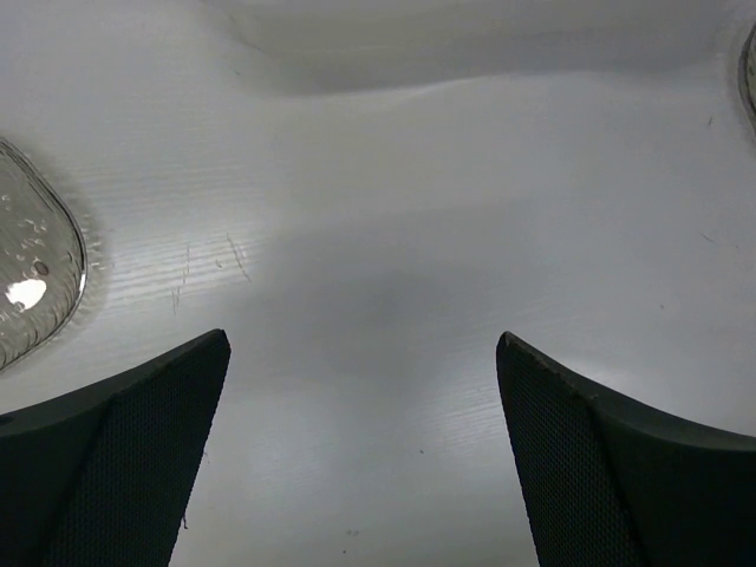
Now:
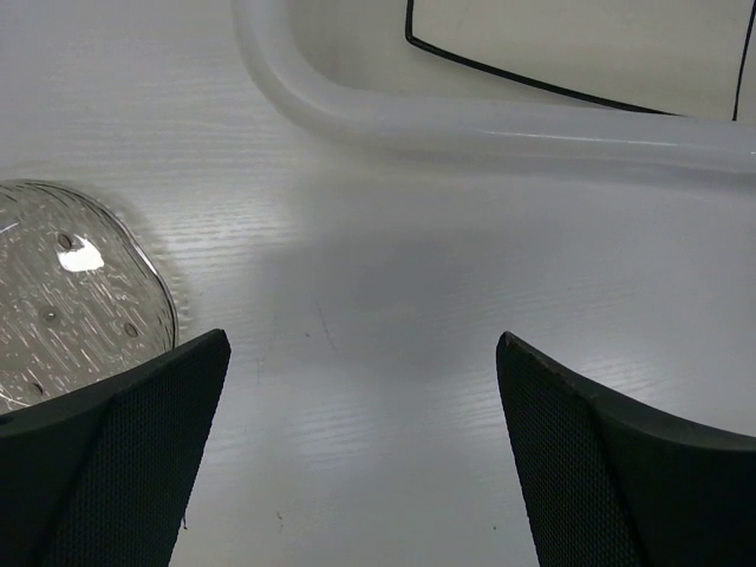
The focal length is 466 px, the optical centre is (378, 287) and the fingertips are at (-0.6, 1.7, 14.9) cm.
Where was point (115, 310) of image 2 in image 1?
[23, 246]
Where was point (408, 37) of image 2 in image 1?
out of view
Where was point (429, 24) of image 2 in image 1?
out of view
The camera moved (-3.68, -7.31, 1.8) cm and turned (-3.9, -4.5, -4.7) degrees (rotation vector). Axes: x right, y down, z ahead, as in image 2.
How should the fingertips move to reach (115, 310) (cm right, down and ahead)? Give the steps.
In image 1: (23, 246)
Lens distortion: small
Corrected for the turn = (23, 246) rotated by (3.9, 4.5, 4.7) degrees = (80, 191)
Parallax in y = 191 − 310 = -119 px
Pixels from centre = 191 − 287 = -96 px
Depth = (focal length × move down − pixels from centre × move ahead) ÷ parallax = (466 × (-7.31) − (-96) × 1.8) ÷ (-119) = (-3406.46 − (-172.8)) ÷ (-119) = -3233.66 ÷ (-119) = 27.2 cm
Right of the camera ≈ -15.5 cm
Down from the camera ≈ 1.3 cm
From the fingertips = (right, down, depth) − fingertips = (-15.5, 1.3, 27.2) − (-0.6, 1.7, 14.9) = (-14.9, -0.4, 12.3) cm
Between the fingers? no
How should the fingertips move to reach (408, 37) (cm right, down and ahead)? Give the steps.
In image 1: out of view, so can't triangulate
Depth by eye ≈ 27.2 cm
Right of the camera ≈ 1.8 cm
Down from the camera ≈ -14.8 cm
From the fingertips = (right, down, depth) − fingertips = (1.8, -14.8, 27.2) − (-0.6, 1.7, 14.9) = (2.4, -16.5, 12.3) cm
Between the fingers? no
